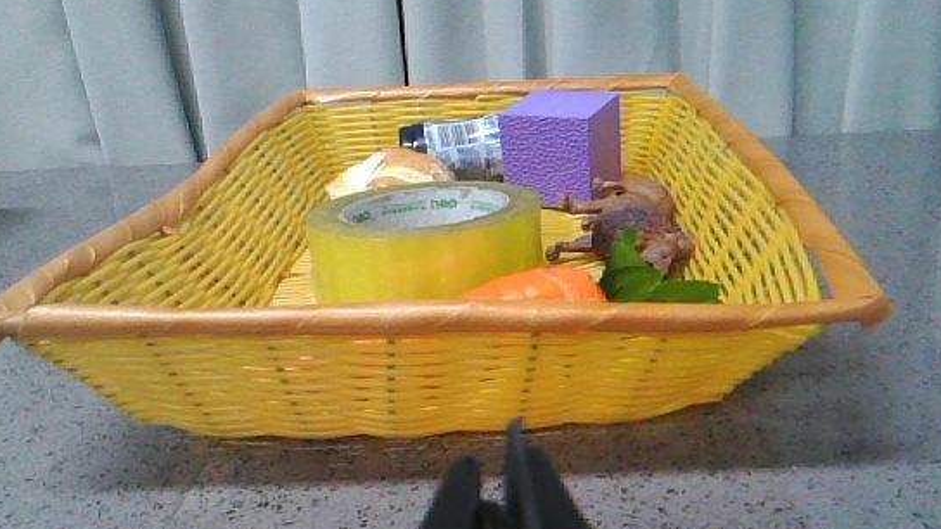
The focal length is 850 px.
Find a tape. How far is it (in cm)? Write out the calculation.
Position in the image: (428, 241)
Opposite edges: (308, 248), (541, 233)
Size in pixels = √((541 - 308)² + (248 - 233)²) = 233 px
True size ≈ 10.4 cm
Distance from the camera = focal length × true size / size in pixels = 850 × 10.4 / 233 = 37.9 cm
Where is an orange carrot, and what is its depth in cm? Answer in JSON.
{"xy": [533, 286], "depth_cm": 32.8}
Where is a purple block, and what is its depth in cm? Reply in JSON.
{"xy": [563, 144], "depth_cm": 51.6}
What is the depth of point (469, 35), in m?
0.735
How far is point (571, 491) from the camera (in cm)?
28.3
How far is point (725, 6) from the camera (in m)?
0.705
